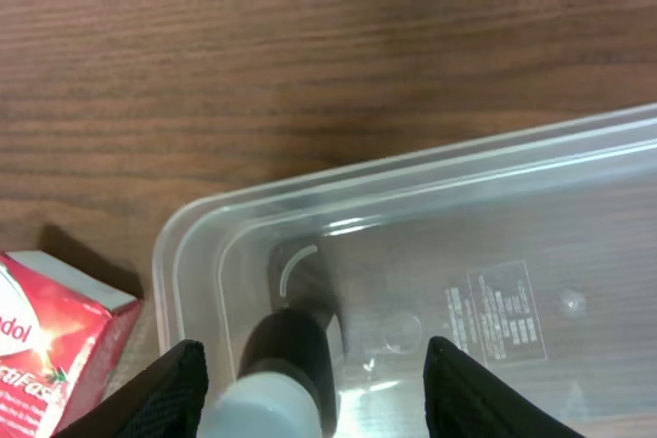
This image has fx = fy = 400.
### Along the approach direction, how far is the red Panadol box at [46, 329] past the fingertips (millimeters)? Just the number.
72

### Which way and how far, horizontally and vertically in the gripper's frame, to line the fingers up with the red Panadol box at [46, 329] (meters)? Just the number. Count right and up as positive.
[-0.121, -0.056]

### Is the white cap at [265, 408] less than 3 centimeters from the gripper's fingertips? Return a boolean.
true

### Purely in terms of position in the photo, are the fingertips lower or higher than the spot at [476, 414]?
higher

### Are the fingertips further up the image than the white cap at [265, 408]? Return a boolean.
true

